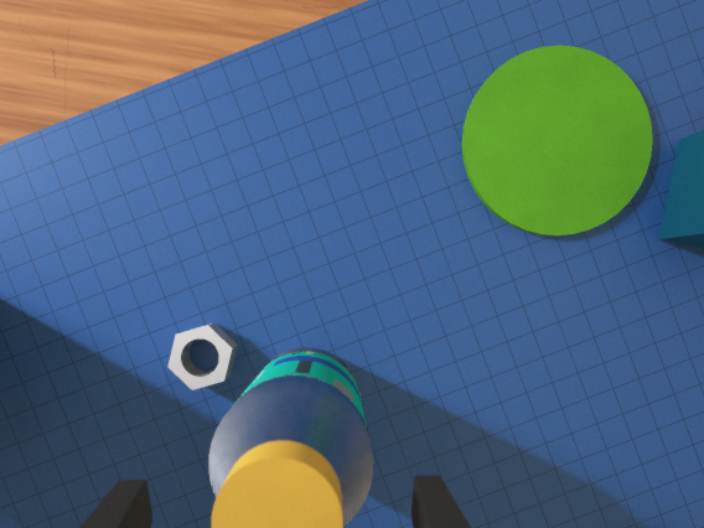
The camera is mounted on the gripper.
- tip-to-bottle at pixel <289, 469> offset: right: 0.3cm, up: 2.1cm and back: 1.5cm
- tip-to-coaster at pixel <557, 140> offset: right: 11.8cm, up: 7.9cm and forward: 13.3cm
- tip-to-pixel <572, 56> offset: right: 12.5cm, up: 11.4cm and forward: 14.6cm
